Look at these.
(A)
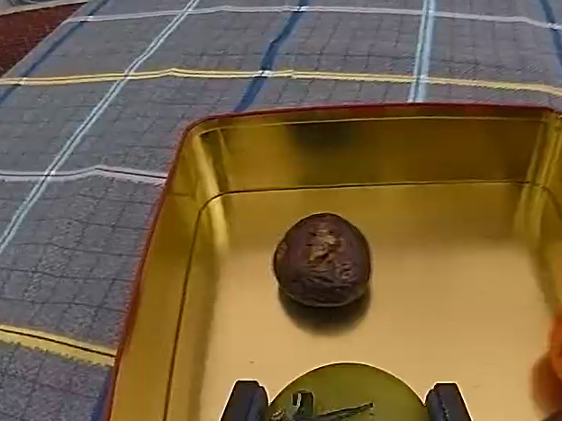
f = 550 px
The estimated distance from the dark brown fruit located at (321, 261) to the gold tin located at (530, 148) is 118 mm.
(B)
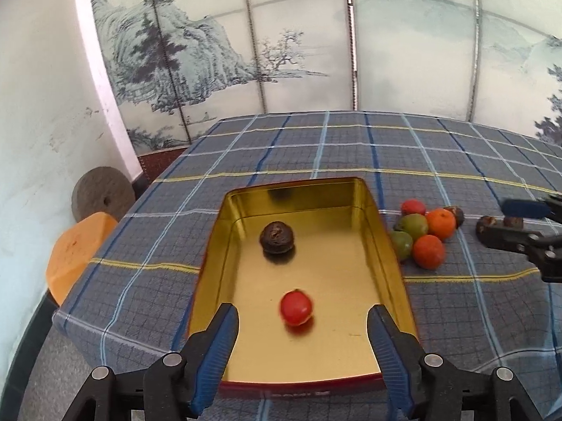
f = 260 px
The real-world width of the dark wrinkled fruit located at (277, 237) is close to 40 mm.
